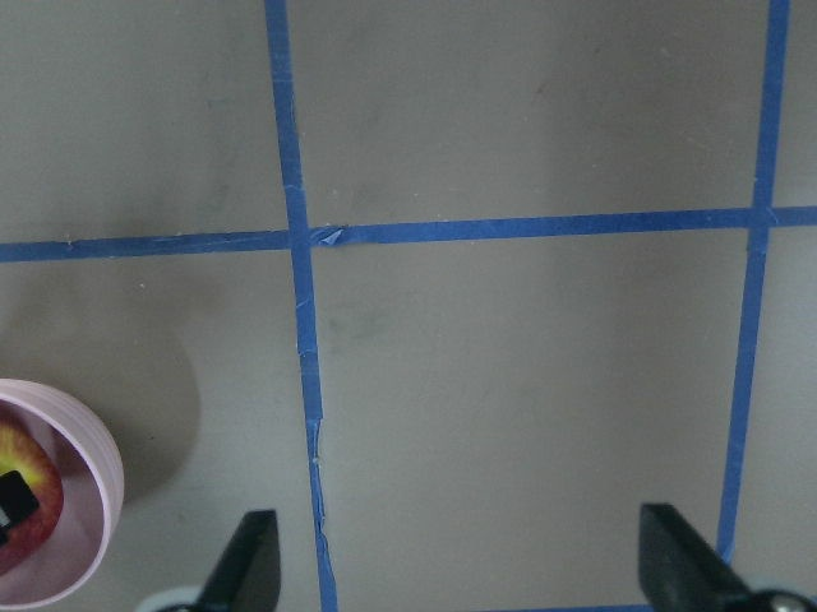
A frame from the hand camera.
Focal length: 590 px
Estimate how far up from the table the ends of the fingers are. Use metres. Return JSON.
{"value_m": 0.160}

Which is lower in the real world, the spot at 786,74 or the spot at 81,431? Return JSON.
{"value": "spot at 786,74"}

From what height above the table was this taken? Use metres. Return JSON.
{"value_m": 0.300}

